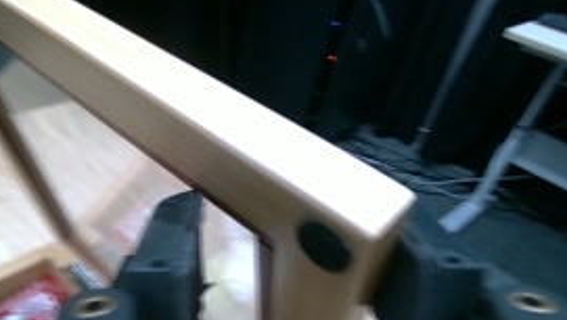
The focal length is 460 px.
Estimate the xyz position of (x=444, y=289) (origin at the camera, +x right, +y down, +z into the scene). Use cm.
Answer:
(2.5, 2.0, 7.1)

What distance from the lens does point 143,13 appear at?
1455 millimetres

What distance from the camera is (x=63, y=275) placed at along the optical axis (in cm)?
30.4

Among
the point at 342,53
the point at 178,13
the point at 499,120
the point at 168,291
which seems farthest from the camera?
the point at 499,120

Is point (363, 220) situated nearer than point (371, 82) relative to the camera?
Yes

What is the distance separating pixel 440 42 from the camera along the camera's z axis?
1.949 meters

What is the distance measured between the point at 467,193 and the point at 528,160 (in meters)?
0.292

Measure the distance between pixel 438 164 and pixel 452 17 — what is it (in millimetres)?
632

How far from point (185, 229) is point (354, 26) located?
5.195ft

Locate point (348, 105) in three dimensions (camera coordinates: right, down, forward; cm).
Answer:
(25.9, -21.9, 191.2)

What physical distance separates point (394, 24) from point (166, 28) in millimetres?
856

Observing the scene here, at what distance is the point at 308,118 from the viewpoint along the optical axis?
1.781m

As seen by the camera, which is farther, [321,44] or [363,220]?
[321,44]

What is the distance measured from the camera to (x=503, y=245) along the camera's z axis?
5.746 feet

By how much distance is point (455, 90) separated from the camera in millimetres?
1957

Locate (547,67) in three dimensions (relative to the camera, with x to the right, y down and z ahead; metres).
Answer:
(0.883, -0.306, 1.635)

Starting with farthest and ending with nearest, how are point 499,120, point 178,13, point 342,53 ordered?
point 499,120
point 342,53
point 178,13

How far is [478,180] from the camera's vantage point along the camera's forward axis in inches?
79.32

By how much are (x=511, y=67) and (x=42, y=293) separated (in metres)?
1.918

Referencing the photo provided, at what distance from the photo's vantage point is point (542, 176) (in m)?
1.757

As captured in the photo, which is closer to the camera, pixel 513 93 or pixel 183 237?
pixel 183 237

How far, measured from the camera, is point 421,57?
2.004 m

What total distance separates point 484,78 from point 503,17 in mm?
238
